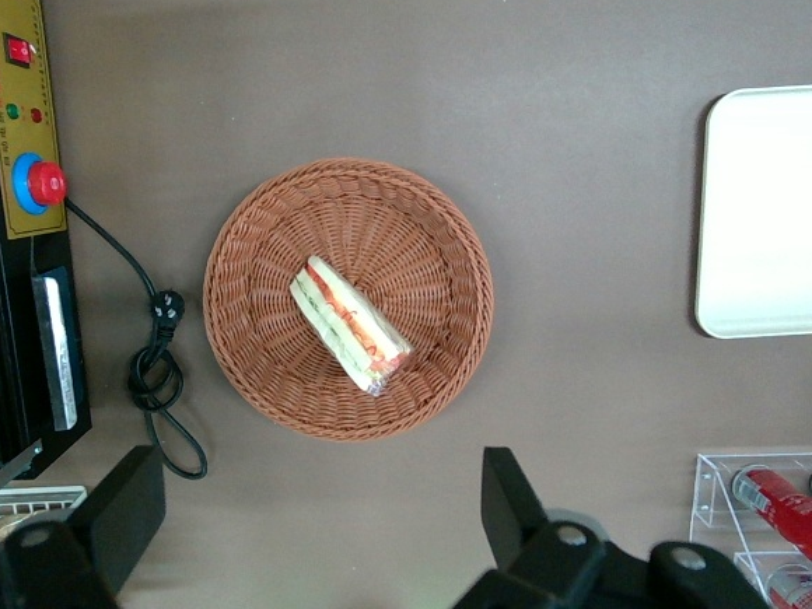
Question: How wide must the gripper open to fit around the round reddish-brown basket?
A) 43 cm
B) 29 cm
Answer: B

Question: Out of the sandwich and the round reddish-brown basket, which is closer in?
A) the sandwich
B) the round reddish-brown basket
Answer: A

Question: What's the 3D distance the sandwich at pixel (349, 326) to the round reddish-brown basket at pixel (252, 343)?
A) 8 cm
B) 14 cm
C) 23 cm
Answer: B

